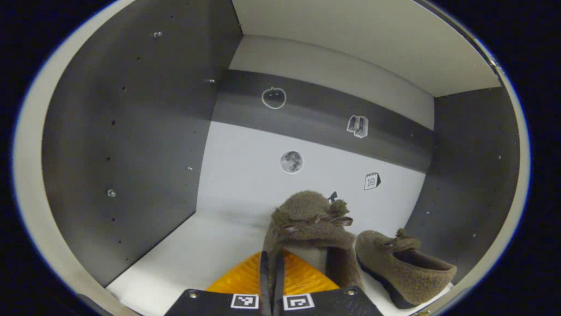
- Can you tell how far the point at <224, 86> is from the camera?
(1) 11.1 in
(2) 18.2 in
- 1
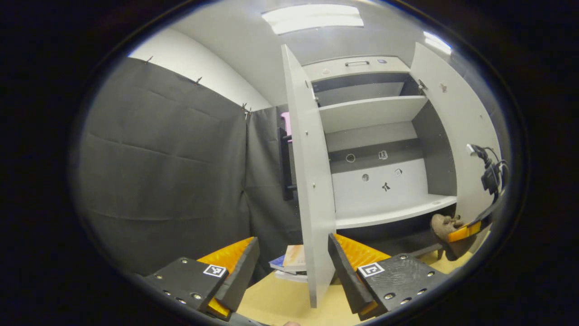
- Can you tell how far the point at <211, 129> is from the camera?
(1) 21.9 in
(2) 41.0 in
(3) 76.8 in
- 2
